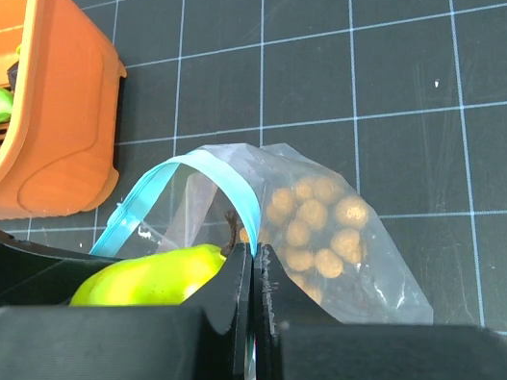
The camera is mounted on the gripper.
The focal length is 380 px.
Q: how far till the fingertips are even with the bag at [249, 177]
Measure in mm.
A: 18
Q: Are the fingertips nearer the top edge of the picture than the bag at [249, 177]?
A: Nope.
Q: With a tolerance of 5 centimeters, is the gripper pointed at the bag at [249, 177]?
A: Yep.
